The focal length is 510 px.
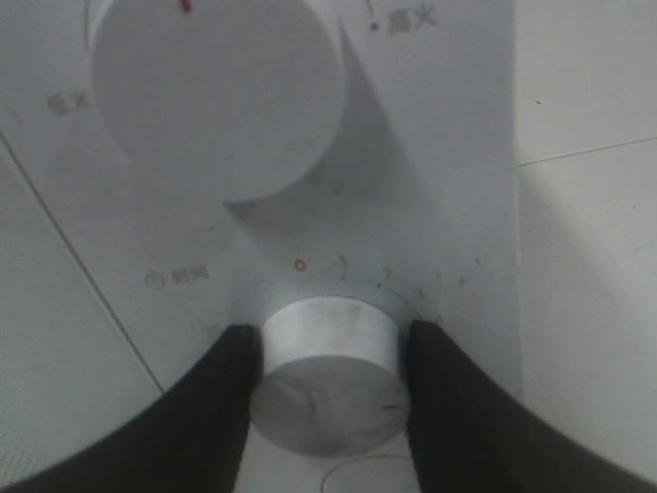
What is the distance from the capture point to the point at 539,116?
442 millimetres

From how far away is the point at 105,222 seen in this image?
4.14 inches

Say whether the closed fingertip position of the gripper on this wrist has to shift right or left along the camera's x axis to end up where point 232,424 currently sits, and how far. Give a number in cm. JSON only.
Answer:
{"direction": "left", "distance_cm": 1.8}

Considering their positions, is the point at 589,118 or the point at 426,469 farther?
the point at 589,118

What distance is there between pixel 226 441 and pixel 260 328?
0.107 feet

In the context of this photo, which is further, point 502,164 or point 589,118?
point 589,118

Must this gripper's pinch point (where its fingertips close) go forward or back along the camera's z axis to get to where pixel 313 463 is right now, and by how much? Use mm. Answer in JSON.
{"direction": "forward", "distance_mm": 32}

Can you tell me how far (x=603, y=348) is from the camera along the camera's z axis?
23.8 centimetres

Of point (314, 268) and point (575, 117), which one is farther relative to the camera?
point (575, 117)

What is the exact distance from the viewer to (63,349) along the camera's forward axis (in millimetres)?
126

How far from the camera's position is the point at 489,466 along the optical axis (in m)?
0.068

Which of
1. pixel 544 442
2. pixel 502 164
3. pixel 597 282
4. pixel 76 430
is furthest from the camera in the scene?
pixel 597 282

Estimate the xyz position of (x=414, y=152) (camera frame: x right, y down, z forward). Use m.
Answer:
(0.016, -0.014, 0.097)

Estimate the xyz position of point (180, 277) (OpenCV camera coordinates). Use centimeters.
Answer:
(-3.3, 1.1, 11.3)

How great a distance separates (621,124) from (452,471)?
39.3 centimetres

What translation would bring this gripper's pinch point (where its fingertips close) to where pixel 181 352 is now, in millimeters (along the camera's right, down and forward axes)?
(-36, -1, 6)

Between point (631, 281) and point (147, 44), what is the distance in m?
0.273

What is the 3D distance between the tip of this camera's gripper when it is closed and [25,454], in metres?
0.100

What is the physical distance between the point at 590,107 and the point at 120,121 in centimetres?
44.5

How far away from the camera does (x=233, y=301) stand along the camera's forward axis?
11.7cm

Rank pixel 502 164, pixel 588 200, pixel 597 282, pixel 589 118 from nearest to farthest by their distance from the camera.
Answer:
pixel 502 164
pixel 597 282
pixel 588 200
pixel 589 118

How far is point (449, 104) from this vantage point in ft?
0.301

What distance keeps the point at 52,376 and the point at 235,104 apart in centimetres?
9.8

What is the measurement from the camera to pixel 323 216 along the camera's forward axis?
0.104 metres

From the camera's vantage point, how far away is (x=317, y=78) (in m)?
0.073

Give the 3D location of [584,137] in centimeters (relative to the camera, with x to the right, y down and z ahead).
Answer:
(19.7, -6.9, 39.8)
